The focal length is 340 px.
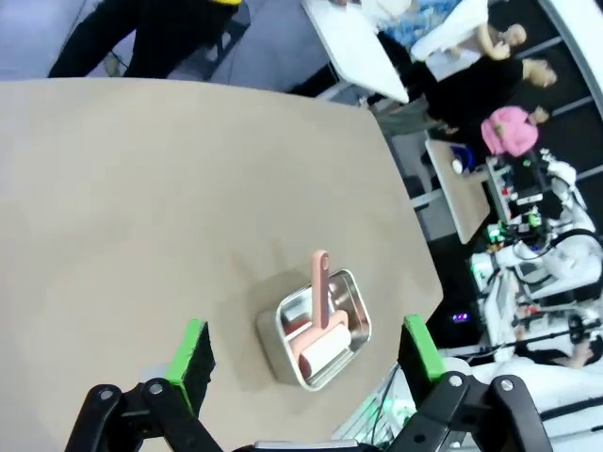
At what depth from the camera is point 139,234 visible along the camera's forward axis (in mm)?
356

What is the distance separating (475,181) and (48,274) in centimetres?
240.8

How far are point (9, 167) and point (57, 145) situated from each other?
0.209 ft

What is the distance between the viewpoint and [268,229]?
0.51 m

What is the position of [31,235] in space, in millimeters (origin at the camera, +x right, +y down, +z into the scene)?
(-266, 5, 263)

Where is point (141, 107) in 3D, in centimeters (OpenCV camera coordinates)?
(-21.2, -16.5, 40.3)

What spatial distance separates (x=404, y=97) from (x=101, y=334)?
1.43 m

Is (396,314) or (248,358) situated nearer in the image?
(248,358)

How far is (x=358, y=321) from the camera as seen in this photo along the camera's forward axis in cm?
53.0

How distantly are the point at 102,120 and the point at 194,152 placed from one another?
137 mm

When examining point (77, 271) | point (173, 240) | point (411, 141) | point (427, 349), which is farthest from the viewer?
point (411, 141)

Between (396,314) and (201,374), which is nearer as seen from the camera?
(201,374)

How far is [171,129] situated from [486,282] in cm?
179.2

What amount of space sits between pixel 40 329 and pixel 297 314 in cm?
32.1

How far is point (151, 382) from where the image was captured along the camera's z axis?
9.4 centimetres

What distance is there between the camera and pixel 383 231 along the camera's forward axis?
0.77m

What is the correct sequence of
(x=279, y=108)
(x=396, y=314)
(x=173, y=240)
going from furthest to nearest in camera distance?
(x=396, y=314)
(x=279, y=108)
(x=173, y=240)

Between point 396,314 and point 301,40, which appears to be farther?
point 301,40

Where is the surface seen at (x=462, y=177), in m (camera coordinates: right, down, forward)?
(1.020, -0.340, 1.988)

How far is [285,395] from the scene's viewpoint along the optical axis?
431 mm

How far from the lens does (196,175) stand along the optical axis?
43.9 centimetres

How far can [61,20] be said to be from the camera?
3.554ft

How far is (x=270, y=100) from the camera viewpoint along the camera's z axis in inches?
24.15
